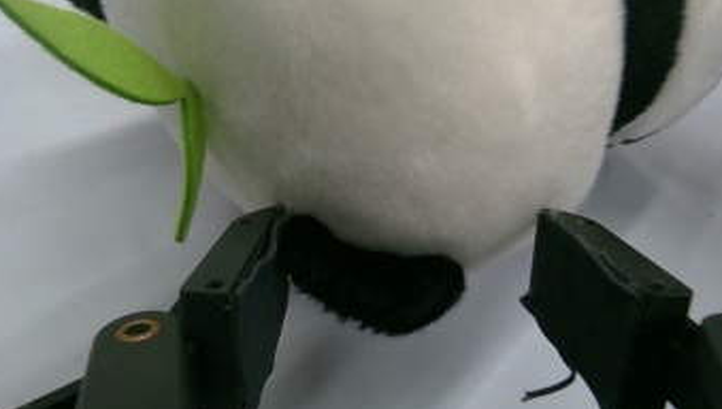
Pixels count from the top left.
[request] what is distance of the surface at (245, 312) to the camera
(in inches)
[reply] 2.7
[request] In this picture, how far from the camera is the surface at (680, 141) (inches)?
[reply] 10.8
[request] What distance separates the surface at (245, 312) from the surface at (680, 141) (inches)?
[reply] 11.7
